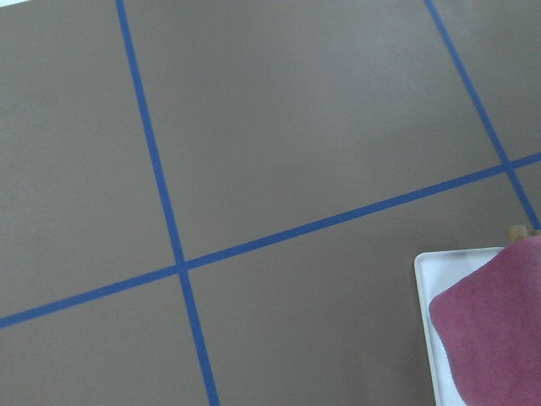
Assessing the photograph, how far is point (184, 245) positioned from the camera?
40.6 centimetres

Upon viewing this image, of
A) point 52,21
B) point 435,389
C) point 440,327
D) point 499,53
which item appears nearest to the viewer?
point 440,327

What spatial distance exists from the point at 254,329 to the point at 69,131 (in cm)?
28.8

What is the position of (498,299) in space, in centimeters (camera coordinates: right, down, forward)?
(18.1, 7.5, 31.3)

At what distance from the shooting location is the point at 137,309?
15.06 inches

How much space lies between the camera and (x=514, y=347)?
0.980ft

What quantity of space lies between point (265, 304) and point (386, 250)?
0.482ft

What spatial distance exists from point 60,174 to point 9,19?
0.208 metres

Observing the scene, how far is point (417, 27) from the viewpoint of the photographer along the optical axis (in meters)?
0.534

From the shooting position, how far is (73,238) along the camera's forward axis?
0.393 m

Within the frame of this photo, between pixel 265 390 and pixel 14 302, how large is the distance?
0.824 feet

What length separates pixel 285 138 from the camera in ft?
1.501

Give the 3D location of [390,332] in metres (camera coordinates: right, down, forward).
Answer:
(0.124, 0.132, 0.408)

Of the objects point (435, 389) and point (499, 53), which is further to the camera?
point (499, 53)

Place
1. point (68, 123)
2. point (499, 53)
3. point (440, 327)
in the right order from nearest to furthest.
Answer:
point (440, 327) → point (68, 123) → point (499, 53)

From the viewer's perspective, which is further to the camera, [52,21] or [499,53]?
[499,53]

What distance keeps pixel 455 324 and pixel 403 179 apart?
17.6cm

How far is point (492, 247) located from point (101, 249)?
1.406 ft

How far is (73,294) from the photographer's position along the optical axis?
1.242 ft

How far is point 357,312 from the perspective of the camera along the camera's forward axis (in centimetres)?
41.0

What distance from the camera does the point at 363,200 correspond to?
44.8 centimetres

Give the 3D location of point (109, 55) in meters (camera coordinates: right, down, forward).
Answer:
(-0.188, -0.175, 0.458)
